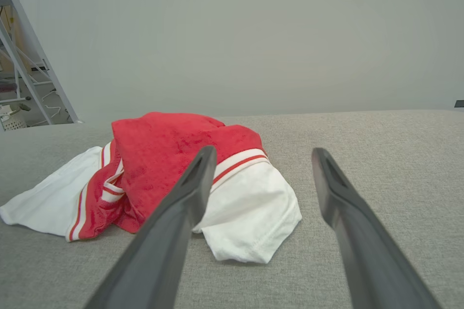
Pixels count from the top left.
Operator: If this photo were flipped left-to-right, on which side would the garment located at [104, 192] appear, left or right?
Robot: Right
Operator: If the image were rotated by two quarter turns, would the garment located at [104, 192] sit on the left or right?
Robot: Right
